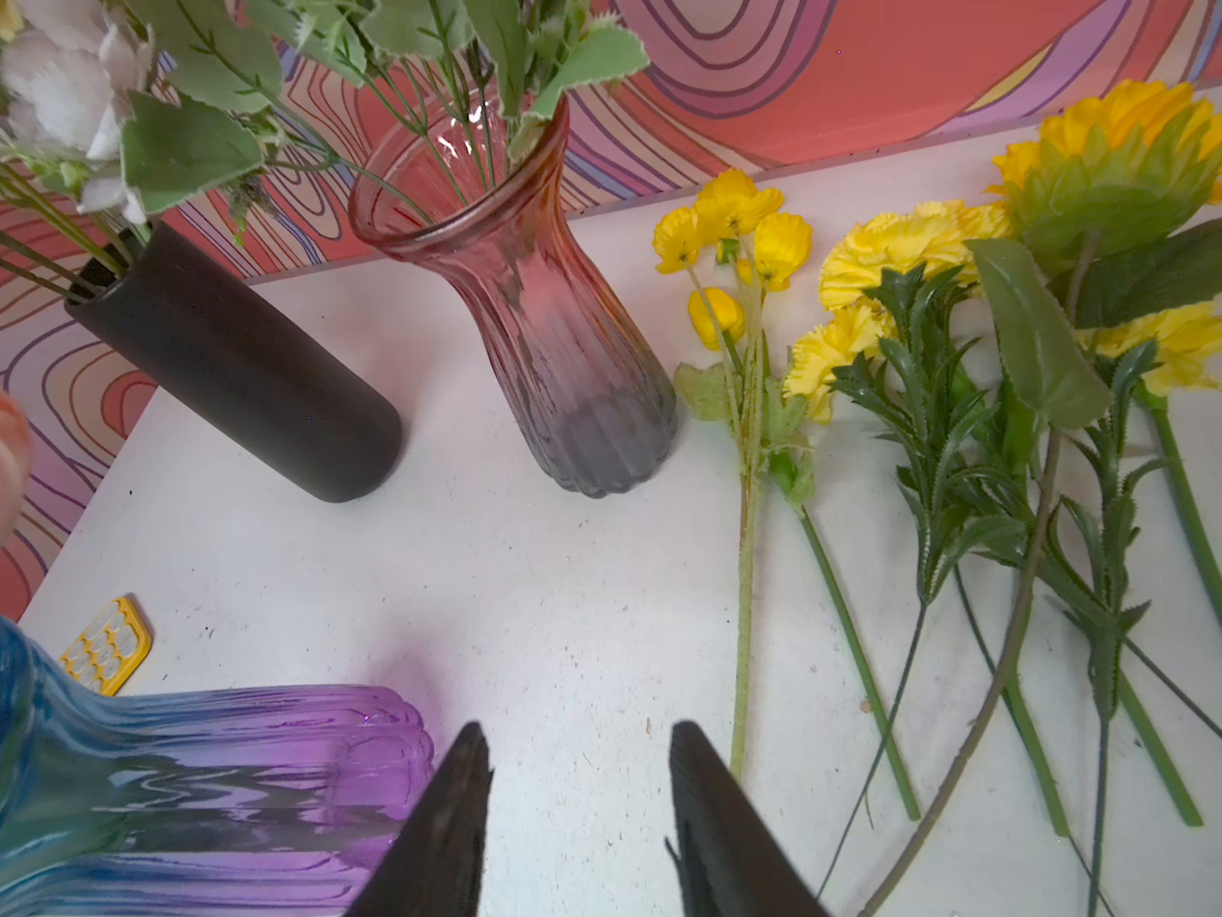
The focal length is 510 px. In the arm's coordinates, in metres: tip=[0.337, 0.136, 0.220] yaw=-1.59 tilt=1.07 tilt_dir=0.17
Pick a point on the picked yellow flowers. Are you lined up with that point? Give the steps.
Picked yellow flowers: at (898, 238)
Spot straight below the gripper: (713, 792)
Offset right in the picture: about 0.135 m
Offset up in the picture: about 0.221 m
Picture right, in the arm's axes = (cos(yaw), sin(yaw)) = (cos(-1.59), sin(-1.59)) = (-0.019, -1.000)
Picture up, in the arm's axes = (-sin(yaw), cos(yaw)) = (1.000, -0.019)
Move = offset right * picture right + offset up * picture up = 0.135 * (-0.019, -1.000) + 0.221 * (1.000, -0.019) = (0.218, -0.139) m
Target = tip + move = (0.337, 0.136) + (0.218, -0.139) = (0.555, -0.003) m
Length of the move = sqrt(0.218^2 + (-0.139)^2) = 0.259 m
Lined up (within 0.02 m)? 0.259 >= 0.02, so no
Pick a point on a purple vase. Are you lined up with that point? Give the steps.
Purple vase: at (224, 754)
Spot straight below the gripper: (713, 792)
Offset right in the picture: about -0.189 m
Offset up in the picture: about 0.010 m
Picture right, in the arm's axes = (cos(yaw), sin(yaw)) = (cos(-1.59), sin(-1.59)) = (-0.019, -1.000)
Picture up, in the arm's axes = (-sin(yaw), cos(yaw)) = (1.000, -0.019)
Move = offset right * picture right + offset up * picture up = -0.189 * (-0.019, -1.000) + 0.010 * (1.000, -0.019) = (0.014, 0.189) m
Target = tip + move = (0.337, 0.136) + (0.014, 0.189) = (0.351, 0.325) m
Length of the move = sqrt(0.014^2 + 0.189^2) = 0.190 m
Lined up (within 0.02 m)? 0.190 >= 0.02, so no
